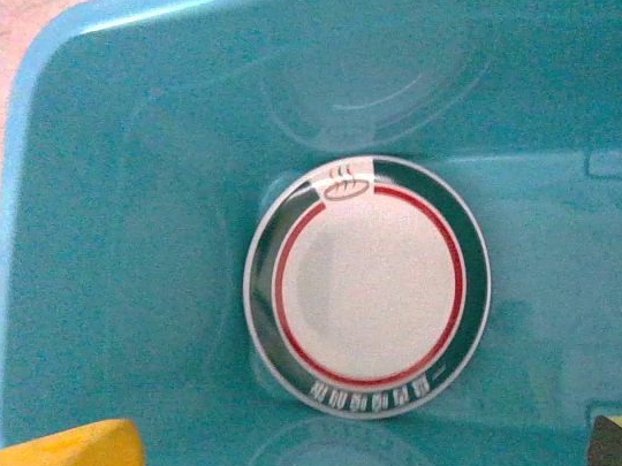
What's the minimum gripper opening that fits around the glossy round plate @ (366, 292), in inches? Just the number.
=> 6.8
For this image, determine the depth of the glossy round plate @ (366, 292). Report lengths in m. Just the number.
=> 0.312
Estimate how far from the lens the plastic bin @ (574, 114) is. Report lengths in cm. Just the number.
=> 24.4
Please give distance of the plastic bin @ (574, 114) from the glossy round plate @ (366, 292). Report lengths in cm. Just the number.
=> 16.4
